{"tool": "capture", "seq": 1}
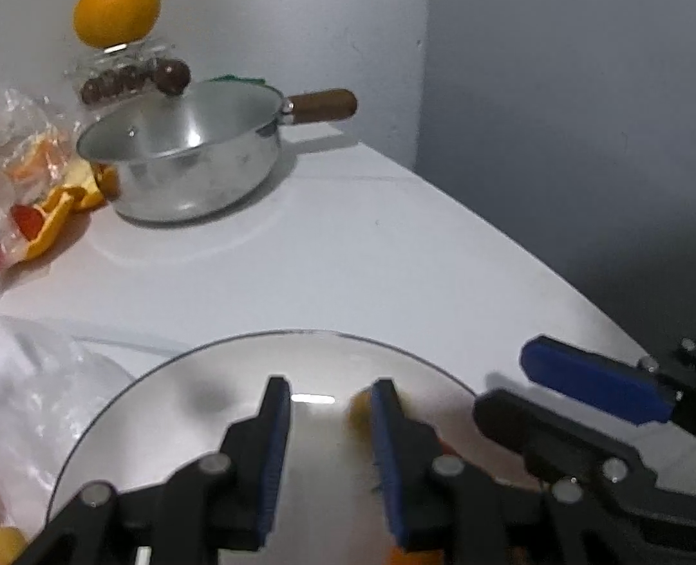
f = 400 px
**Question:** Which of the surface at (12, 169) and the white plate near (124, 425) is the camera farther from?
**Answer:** The surface at (12, 169)

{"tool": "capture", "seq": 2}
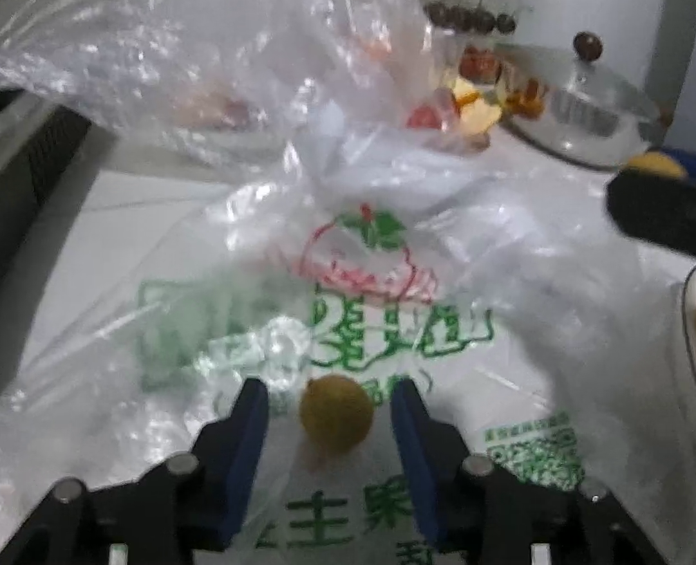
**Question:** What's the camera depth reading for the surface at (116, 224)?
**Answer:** 8.6 inches

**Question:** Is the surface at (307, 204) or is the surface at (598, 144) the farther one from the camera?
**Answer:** The surface at (598, 144)

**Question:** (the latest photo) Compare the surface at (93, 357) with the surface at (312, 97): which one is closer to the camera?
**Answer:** The surface at (93, 357)

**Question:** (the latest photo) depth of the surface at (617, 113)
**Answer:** 9.1 inches

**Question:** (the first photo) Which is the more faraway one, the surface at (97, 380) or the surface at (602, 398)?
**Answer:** The surface at (97, 380)

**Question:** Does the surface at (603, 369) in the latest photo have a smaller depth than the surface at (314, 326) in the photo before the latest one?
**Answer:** Yes

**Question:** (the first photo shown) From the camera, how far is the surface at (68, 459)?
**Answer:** 4.1 inches

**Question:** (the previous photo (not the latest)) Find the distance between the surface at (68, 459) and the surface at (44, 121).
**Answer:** 12.7 inches

